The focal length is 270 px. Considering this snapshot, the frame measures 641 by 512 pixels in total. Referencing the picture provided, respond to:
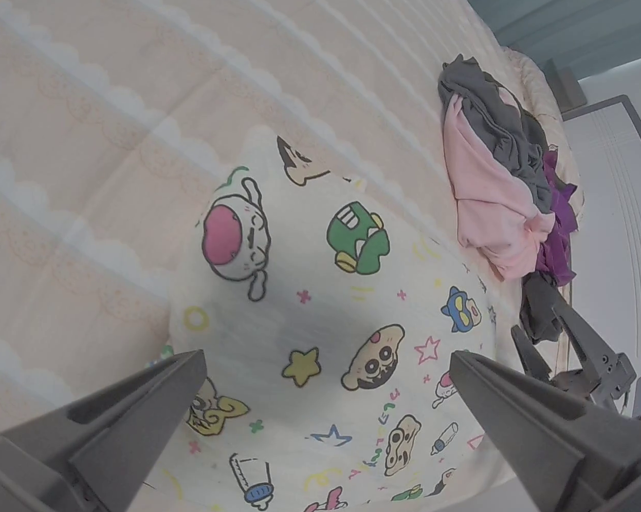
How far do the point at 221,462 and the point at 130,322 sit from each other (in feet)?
0.278

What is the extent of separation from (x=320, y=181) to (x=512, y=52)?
1.328 meters

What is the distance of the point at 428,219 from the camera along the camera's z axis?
26.4 cm

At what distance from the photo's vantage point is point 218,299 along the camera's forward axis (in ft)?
0.387

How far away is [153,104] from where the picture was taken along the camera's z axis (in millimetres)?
129

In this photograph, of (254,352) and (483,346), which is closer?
(254,352)

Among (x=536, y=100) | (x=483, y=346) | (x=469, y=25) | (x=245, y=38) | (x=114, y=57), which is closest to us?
(x=114, y=57)

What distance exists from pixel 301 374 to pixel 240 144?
14.3 cm

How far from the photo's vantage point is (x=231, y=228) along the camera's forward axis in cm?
12.5

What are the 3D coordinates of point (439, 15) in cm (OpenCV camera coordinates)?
(25.6, -50.9, 40.3)

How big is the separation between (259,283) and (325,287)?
0.037 meters

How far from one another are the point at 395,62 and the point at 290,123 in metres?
0.199

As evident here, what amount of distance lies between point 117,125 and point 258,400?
0.547 ft

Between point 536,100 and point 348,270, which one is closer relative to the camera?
point 348,270

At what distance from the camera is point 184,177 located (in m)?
0.140

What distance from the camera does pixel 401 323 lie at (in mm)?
175

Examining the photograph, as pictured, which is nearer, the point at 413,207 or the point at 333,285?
the point at 333,285

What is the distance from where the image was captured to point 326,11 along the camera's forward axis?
214 mm

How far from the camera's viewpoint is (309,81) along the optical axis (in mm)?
193

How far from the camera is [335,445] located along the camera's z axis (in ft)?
0.474

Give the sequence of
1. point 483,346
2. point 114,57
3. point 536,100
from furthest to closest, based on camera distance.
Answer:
1. point 536,100
2. point 483,346
3. point 114,57

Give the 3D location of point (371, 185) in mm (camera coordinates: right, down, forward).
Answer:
(44, -60, 221)

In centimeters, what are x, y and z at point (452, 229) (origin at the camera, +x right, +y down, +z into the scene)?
(15.5, -2.9, 29.1)
